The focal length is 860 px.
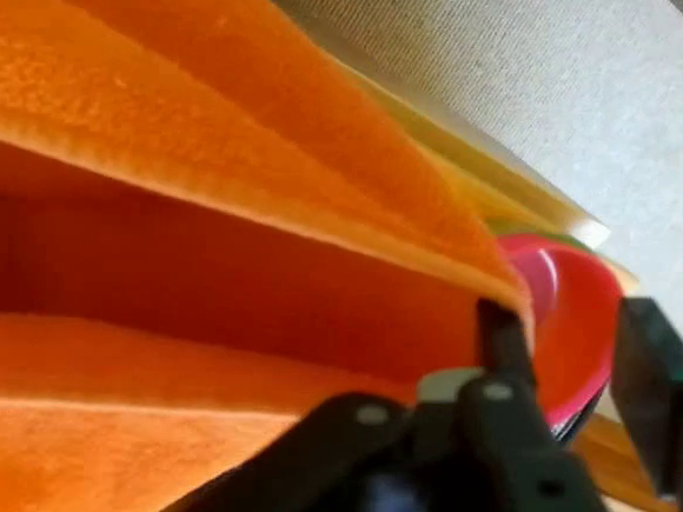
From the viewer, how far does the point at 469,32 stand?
124.4 centimetres

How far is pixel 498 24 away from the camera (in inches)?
49.01

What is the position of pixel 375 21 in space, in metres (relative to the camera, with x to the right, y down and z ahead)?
(0.048, -0.328, 1.214)

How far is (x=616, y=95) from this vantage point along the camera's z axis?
1.331 m

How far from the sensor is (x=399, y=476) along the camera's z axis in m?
0.115

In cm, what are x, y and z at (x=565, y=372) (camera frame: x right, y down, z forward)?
(12.0, 6.3, 45.5)

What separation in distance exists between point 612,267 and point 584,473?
0.365 meters

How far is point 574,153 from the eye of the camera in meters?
1.363

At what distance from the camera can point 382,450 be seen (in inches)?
4.40

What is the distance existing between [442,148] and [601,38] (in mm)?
929

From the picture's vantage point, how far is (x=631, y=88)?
4.371 ft

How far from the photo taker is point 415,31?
1.229m

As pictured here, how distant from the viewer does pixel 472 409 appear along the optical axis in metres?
0.122

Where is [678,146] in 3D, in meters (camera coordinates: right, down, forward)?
(0.559, -0.182, 1.394)
